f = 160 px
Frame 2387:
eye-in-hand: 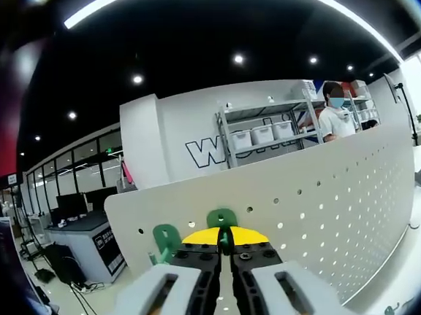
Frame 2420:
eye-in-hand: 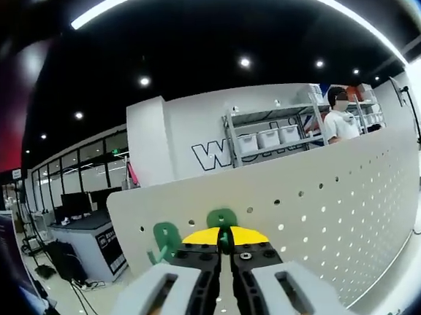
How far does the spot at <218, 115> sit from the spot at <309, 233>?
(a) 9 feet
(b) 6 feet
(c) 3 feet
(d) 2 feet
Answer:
a
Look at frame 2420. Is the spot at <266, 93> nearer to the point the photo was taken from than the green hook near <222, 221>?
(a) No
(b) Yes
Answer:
a
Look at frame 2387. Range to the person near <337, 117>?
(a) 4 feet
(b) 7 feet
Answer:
a
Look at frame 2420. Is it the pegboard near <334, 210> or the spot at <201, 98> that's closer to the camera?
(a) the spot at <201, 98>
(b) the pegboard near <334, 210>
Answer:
b
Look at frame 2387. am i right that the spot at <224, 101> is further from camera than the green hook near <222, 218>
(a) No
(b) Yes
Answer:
b
